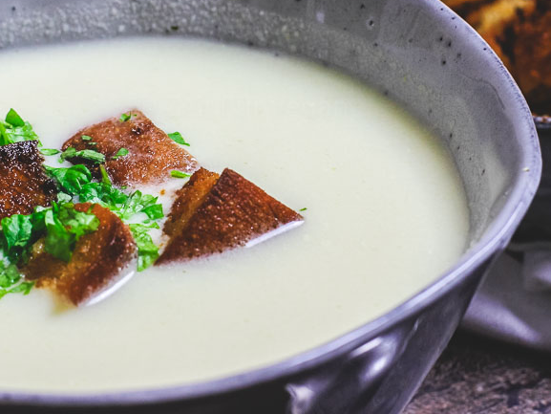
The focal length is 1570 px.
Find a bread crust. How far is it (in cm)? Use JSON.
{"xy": [220, 216], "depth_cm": 29.3}
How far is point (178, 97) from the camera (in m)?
0.350
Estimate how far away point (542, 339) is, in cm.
34.3
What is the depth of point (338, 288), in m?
0.288
